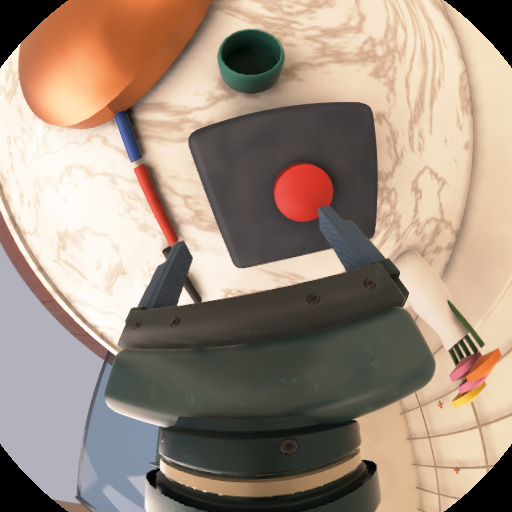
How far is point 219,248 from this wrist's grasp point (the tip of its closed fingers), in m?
0.17

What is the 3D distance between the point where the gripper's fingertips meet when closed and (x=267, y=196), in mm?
43

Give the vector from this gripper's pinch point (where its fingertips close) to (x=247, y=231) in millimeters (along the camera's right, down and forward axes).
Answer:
(-5, -7, 38)

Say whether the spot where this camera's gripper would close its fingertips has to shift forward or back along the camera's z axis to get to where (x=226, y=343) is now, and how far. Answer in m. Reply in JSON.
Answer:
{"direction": "back", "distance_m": 0.098}

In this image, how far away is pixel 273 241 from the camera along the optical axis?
0.20m

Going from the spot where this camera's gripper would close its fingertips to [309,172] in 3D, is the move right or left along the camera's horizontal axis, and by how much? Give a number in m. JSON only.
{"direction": "right", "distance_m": 0.048}

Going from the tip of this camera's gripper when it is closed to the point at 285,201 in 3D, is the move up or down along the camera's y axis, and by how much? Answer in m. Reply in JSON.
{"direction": "up", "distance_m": 0.029}

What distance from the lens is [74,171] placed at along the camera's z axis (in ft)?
0.66

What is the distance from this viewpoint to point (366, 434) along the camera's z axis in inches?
30.44

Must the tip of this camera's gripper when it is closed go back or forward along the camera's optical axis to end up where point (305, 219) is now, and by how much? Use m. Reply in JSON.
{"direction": "forward", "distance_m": 0.020}

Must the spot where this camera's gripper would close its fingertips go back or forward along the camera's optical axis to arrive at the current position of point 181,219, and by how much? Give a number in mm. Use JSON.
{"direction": "forward", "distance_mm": 122}

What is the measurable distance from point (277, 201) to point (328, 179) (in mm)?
50

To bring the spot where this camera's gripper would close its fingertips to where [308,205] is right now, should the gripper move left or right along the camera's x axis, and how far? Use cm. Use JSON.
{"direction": "right", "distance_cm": 4.9}

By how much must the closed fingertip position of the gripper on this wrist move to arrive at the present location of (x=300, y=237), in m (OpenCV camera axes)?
(0.050, -0.001, 0.044)

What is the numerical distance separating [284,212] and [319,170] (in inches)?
1.93

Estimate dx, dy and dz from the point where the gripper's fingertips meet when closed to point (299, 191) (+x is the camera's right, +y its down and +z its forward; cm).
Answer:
(4.0, -3.6, -0.2)

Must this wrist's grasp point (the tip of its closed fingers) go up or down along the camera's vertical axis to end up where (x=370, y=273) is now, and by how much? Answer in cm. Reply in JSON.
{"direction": "down", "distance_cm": 2.4}

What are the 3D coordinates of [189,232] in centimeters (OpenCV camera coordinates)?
(-10.5, -3.7, 28.7)

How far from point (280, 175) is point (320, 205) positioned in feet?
0.14

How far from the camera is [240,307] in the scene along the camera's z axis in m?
0.06
